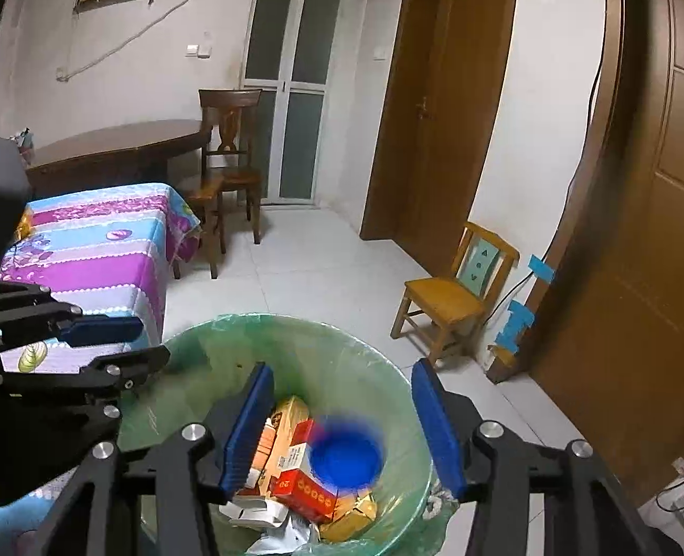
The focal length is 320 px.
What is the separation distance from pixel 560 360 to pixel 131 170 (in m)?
1.84

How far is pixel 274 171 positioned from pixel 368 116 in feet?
2.73

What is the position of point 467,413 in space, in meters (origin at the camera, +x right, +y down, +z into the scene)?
(0.038, 0.040, 0.086)

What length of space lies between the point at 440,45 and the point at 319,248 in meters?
1.45

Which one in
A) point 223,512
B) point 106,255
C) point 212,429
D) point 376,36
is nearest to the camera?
point 212,429

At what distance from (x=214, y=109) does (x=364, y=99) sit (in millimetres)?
986

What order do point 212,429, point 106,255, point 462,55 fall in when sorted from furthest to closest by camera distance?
1. point 462,55
2. point 106,255
3. point 212,429

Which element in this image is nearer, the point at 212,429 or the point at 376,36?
the point at 212,429

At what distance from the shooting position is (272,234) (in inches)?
79.96

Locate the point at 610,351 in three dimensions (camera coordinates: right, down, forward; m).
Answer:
(0.986, 0.257, 0.855)

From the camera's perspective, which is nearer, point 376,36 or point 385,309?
point 385,309

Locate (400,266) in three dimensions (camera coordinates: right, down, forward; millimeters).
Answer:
(346, -68, 1893)

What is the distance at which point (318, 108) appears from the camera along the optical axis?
85.09 inches

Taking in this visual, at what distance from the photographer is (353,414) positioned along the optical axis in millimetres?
293

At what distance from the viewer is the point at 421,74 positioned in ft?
5.31

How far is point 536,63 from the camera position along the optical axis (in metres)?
0.80

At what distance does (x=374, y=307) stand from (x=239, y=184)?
996mm

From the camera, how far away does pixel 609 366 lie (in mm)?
855

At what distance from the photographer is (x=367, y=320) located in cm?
141.8

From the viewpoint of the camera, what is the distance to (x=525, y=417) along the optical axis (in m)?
1.02

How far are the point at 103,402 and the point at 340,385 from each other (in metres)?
0.23

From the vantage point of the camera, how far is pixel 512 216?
105.2 centimetres

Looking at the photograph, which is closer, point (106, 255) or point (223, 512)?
point (223, 512)
